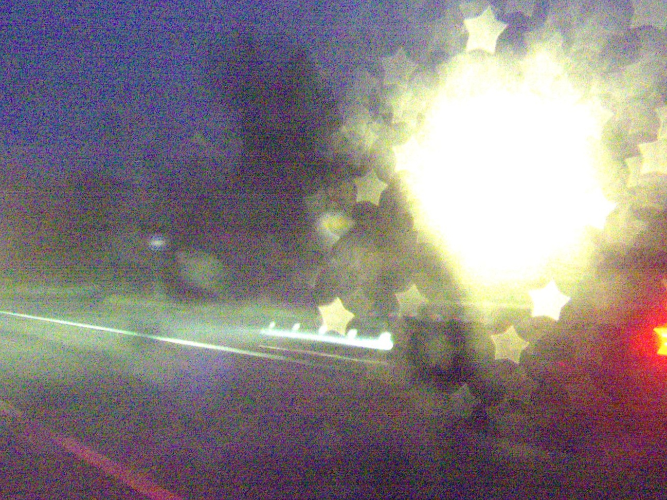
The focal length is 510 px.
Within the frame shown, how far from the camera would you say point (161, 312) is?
20039 mm

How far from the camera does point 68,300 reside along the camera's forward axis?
32.8 metres

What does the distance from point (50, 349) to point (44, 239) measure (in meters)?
47.9

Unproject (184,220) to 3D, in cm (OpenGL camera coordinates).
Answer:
(-1196, 229, -4264)

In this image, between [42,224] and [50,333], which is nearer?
[50,333]

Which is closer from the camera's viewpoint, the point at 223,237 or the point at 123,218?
the point at 223,237

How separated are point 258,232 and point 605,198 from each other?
139 feet

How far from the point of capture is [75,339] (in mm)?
11954

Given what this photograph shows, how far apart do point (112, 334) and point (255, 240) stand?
2788 cm

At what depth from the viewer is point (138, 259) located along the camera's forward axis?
39.9 meters

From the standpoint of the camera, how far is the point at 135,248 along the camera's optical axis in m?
42.8

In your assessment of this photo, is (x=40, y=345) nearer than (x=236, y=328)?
Yes

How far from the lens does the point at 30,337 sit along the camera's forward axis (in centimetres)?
1274

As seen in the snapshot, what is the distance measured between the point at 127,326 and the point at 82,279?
28.9 meters

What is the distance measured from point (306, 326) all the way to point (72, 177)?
2344 inches

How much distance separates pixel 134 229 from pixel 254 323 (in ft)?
95.5

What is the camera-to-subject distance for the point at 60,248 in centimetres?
4394

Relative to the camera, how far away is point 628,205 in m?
55.0

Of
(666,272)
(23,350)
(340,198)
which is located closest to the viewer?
(666,272)

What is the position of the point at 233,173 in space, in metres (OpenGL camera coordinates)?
(-7.96, 5.95, -42.02)

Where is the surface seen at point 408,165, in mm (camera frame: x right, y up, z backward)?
(6622, 7168, -44522)

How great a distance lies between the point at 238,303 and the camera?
1835 cm

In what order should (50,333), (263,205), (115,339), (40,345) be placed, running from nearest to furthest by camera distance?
(40,345), (115,339), (50,333), (263,205)
